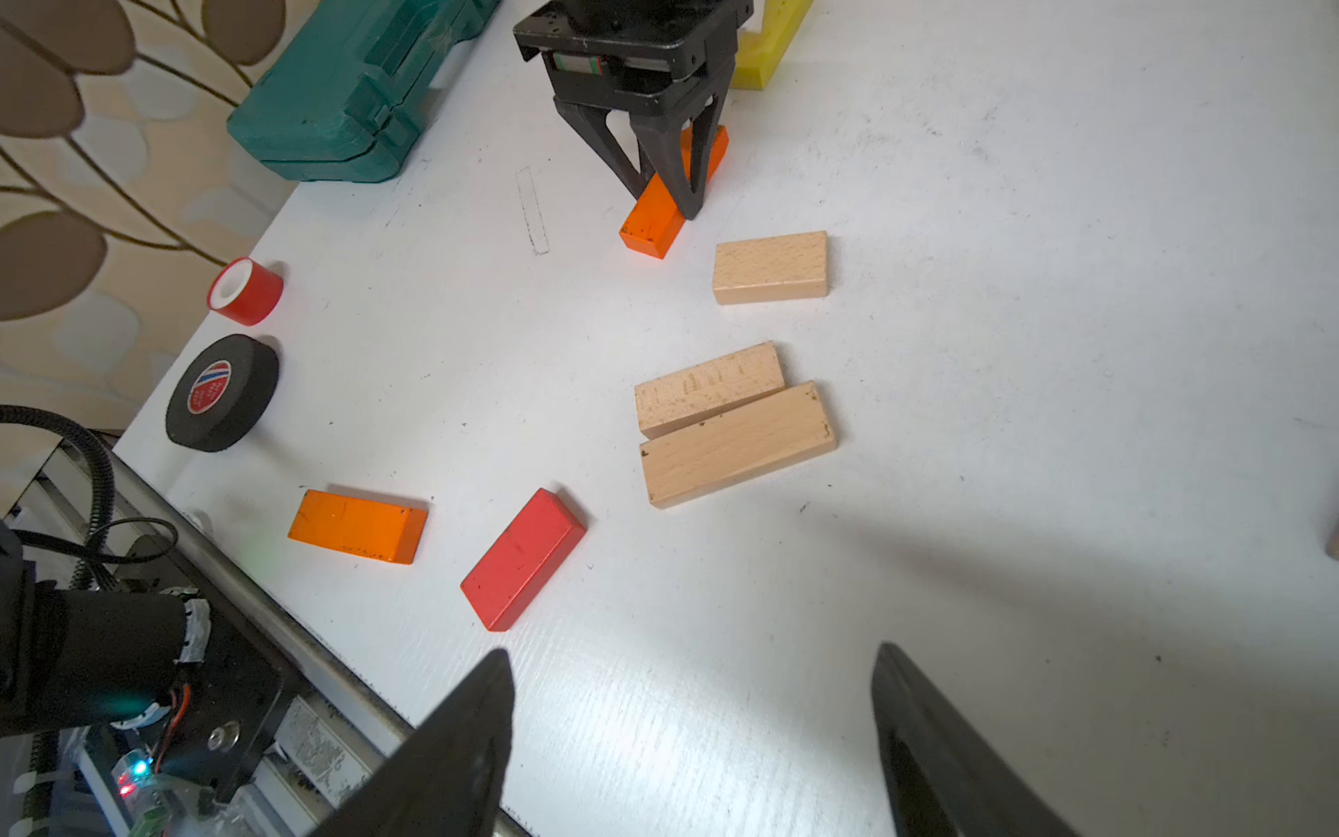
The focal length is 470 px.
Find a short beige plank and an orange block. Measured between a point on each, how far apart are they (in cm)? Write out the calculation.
Short beige plank: at (769, 434), depth ≈ 21.9 cm
Orange block: at (346, 524), depth ≈ 28.6 cm
Difference across the image ≈ 25.1 cm
Depth difference = 28.6 - 21.9 = 6.7 cm
Total distance = √(difference across the image² + depth difference²) = √(25.1² + 6.7²) = 26.0 cm
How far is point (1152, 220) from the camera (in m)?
0.21
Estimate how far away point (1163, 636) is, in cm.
16.2
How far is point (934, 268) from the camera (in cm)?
23.8
